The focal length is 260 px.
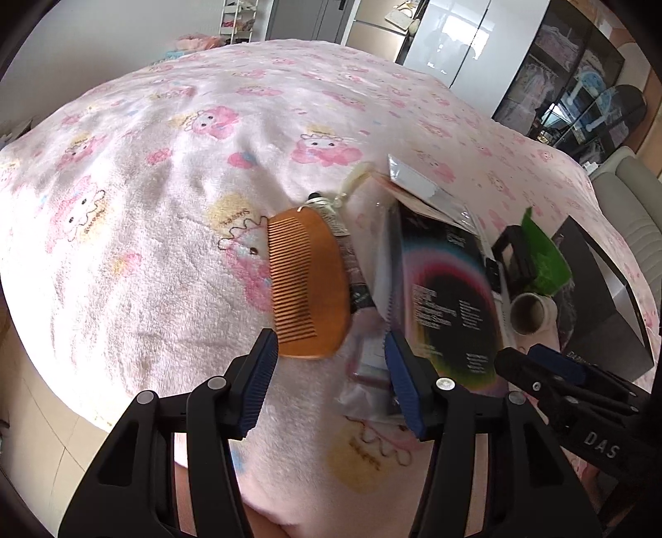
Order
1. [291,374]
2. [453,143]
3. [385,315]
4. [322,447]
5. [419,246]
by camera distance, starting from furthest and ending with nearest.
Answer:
[453,143] > [419,246] > [385,315] > [291,374] > [322,447]

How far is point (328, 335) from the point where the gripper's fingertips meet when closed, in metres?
0.012

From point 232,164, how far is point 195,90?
29.1 cm

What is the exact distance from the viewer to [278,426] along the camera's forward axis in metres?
0.111

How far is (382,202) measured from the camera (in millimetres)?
253

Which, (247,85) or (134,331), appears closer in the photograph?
(134,331)

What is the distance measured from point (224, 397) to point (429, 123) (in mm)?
657

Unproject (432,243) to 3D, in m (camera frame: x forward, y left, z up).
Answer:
(0.203, -0.088, 0.022)

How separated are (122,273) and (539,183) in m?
1.065

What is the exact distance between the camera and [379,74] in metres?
0.721

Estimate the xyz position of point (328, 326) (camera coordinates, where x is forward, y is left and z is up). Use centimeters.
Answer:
(14.5, 0.0, -3.4)

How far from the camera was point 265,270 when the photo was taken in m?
0.171

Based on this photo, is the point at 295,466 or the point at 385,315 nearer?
the point at 295,466

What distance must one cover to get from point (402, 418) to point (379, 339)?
0.182 ft

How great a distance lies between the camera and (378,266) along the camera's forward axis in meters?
0.201

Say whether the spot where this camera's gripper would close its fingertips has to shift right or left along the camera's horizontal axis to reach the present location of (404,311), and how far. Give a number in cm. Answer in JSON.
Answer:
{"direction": "right", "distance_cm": 4.8}

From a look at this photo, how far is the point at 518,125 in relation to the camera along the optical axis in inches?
52.08

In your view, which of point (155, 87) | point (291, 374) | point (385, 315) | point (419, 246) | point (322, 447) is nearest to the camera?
point (322, 447)

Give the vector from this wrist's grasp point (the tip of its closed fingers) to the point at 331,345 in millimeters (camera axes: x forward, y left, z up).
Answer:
(9, -1, -9)

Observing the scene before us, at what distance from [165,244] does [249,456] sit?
0.143 m

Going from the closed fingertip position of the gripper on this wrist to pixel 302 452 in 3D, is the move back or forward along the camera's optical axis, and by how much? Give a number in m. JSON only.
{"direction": "back", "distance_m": 0.025}

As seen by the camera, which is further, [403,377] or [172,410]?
[403,377]

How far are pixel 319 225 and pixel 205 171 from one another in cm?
12.1

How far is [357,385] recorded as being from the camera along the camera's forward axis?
0.470ft

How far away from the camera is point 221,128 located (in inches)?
9.75

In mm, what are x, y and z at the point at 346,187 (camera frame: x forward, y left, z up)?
(249, -18, 83)

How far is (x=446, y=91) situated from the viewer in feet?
2.581
